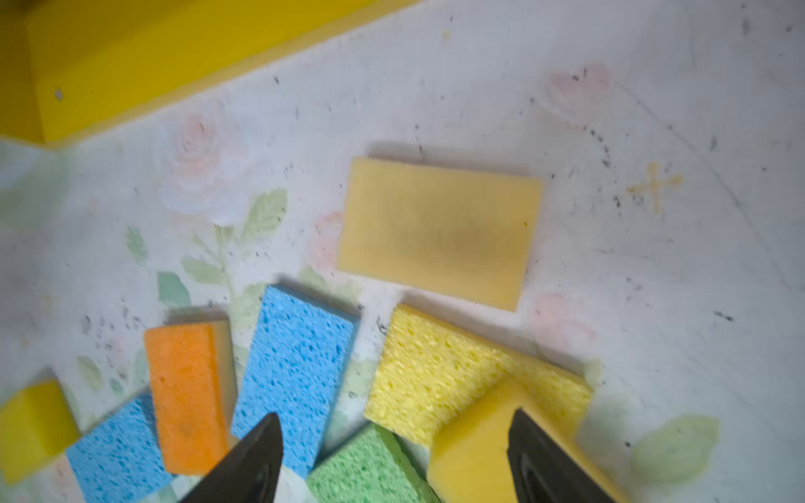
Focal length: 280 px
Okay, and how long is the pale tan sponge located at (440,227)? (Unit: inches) The length of the pale tan sponge located at (440,227) is about 4.5 inches.
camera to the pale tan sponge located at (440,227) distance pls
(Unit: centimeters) The z-distance from the camera to the pale tan sponge located at (440,227) is 17.1 centimeters.
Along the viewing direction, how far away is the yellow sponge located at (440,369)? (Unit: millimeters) Relative to the camera, the yellow sponge located at (440,369) sits at a depth of 176 millimeters.
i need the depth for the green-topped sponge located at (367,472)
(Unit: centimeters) The camera is separated from the green-topped sponge located at (367,472) by 19.0 centimeters.
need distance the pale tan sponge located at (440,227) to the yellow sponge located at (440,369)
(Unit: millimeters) Straight-line distance, the pale tan sponge located at (440,227) to the yellow sponge located at (440,369): 82 millimeters.
